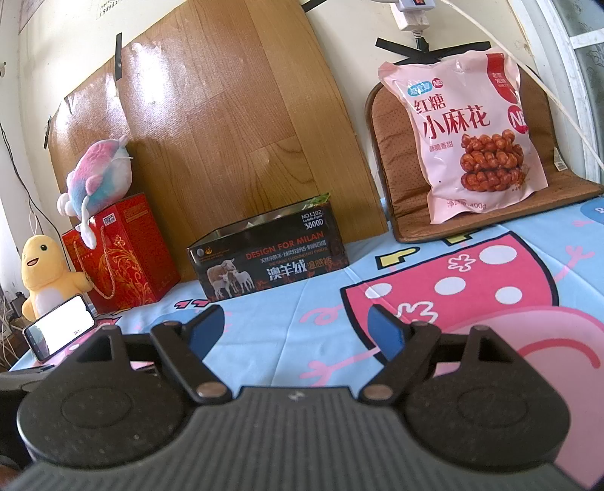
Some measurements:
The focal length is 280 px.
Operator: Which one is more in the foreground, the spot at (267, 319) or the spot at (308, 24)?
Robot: spot at (267, 319)
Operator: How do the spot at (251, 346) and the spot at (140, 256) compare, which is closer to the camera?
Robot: spot at (251, 346)
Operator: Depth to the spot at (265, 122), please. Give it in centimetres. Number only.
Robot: 41.5
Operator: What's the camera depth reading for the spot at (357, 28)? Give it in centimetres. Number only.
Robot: 35.0
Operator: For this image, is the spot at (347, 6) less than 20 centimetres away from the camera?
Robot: no
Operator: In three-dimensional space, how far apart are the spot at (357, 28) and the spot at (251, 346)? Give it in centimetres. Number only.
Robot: 47.1
